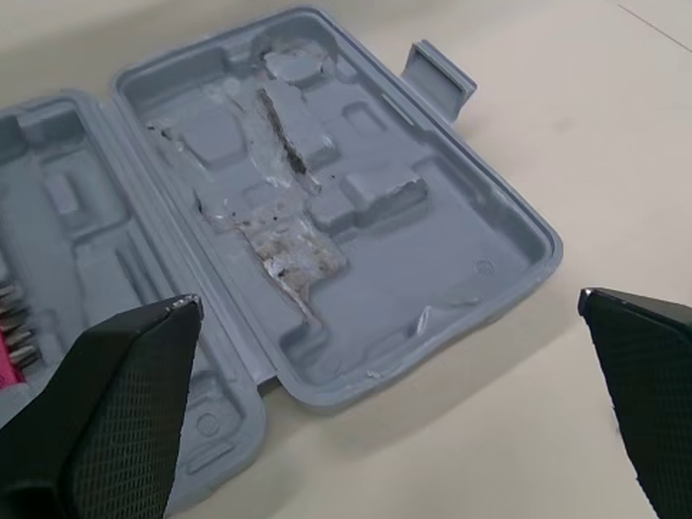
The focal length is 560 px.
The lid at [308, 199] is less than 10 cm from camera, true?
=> no
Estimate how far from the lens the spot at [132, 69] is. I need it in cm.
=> 27 cm
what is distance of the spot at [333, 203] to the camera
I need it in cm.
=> 24 cm
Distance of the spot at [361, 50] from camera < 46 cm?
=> yes
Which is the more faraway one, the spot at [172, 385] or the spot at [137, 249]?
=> the spot at [137, 249]
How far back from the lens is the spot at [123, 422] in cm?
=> 7 cm
